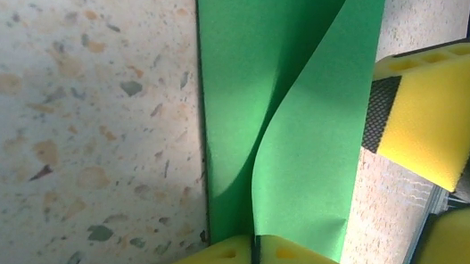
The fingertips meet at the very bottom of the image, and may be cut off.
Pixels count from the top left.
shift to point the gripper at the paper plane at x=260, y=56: 0.1 cm right, 4.9 cm up
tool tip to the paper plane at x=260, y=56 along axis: 1.6 cm
